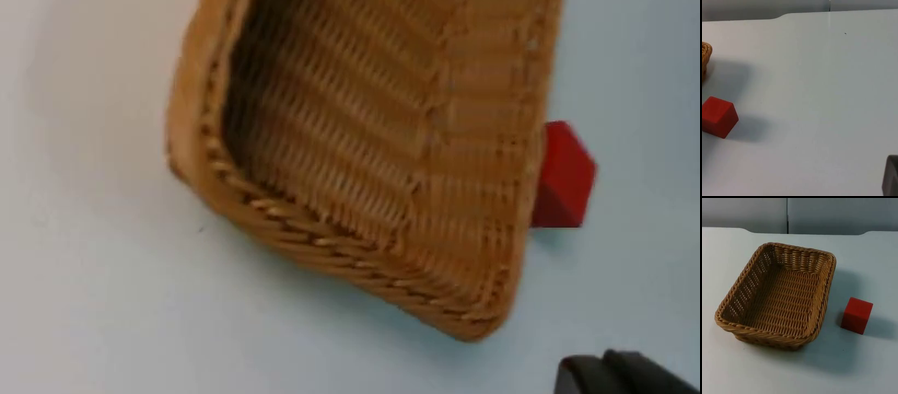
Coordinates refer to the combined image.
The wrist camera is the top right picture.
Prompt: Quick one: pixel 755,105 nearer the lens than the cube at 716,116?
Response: No.

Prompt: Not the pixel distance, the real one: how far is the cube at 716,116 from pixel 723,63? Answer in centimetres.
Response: Estimated: 23 cm.

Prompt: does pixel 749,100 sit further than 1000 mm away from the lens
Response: No.

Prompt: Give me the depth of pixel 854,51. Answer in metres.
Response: 0.63 m or so.

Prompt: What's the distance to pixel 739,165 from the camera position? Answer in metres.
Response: 0.42 m.

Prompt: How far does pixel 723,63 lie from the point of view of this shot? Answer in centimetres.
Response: Approximately 62 cm.

